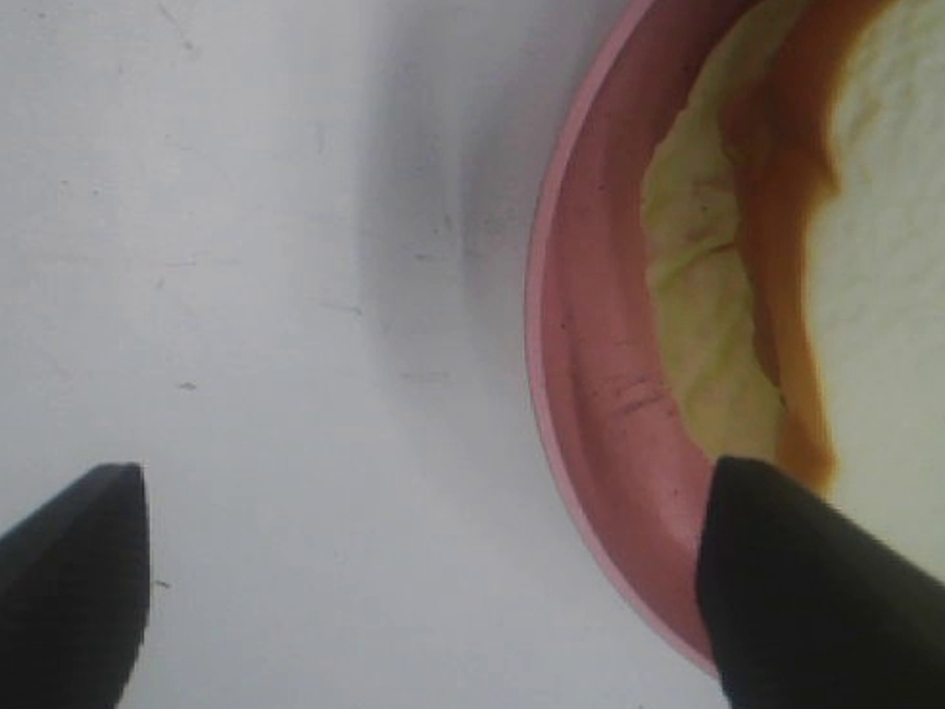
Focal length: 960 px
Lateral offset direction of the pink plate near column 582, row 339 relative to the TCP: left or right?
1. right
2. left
1

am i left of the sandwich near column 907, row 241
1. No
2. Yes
2

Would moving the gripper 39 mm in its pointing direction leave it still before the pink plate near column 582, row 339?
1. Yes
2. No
1

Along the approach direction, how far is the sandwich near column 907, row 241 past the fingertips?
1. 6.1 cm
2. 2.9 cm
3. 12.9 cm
1

